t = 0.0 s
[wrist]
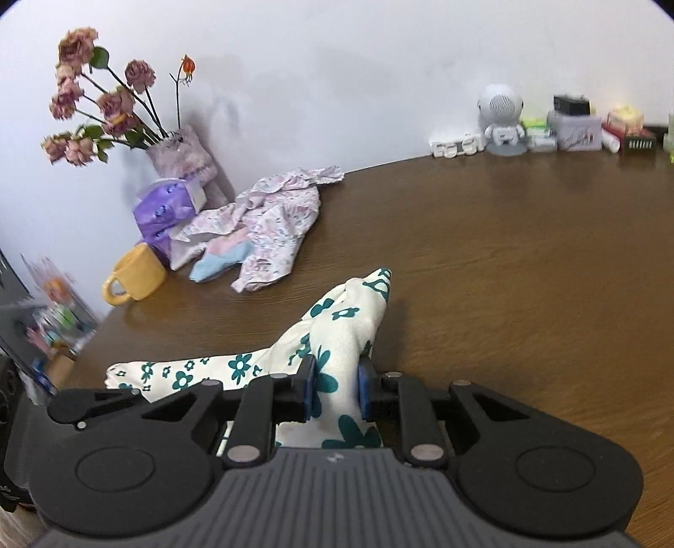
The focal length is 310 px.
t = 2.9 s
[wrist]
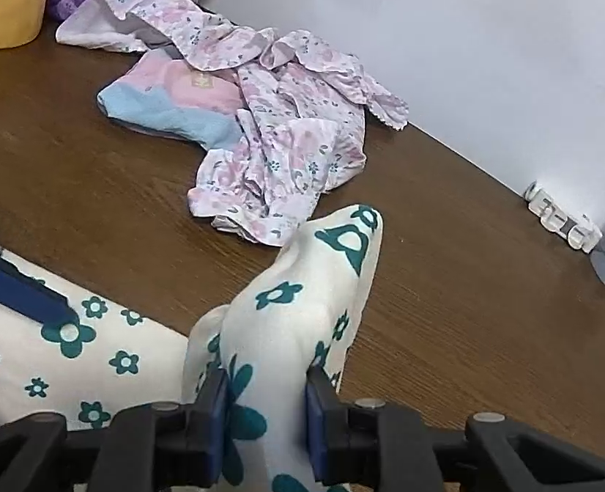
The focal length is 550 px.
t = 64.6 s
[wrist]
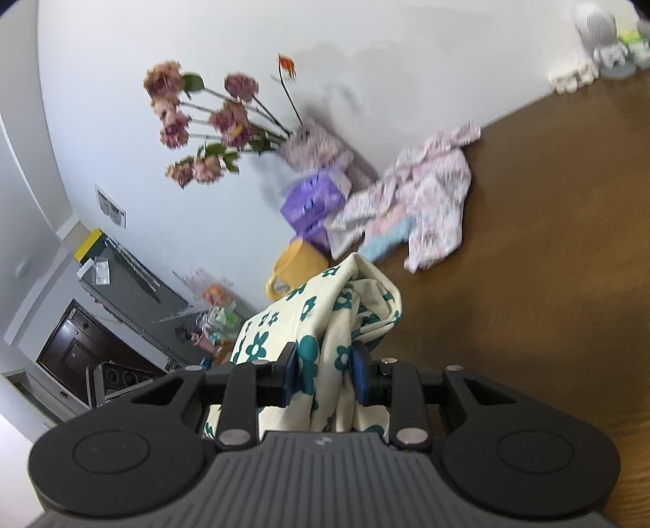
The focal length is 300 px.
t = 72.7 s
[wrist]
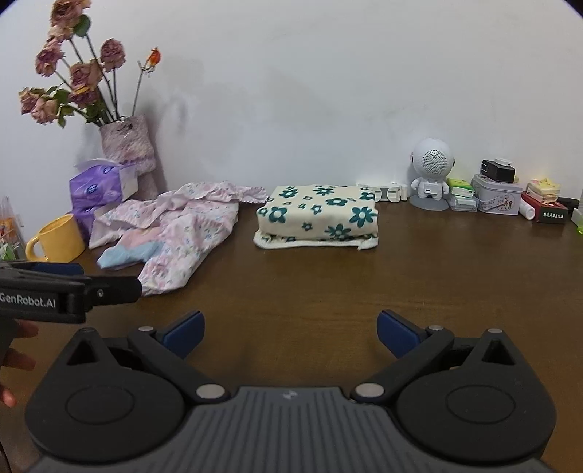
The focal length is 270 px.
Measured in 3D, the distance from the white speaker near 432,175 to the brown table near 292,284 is 0.35 m.
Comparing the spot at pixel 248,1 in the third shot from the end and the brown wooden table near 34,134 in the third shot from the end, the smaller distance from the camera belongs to the brown wooden table near 34,134 in the third shot from the end.
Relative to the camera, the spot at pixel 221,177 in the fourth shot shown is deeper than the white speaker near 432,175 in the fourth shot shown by 0.17 m.
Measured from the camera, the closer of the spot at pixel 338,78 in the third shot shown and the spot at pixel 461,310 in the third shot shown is the spot at pixel 461,310 in the third shot shown.
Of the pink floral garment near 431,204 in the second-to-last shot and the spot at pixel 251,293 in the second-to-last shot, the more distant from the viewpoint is the spot at pixel 251,293 in the second-to-last shot.
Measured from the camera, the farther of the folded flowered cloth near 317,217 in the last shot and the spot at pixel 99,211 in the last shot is the spot at pixel 99,211 in the last shot.
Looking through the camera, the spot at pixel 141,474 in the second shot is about 0.07 m away.
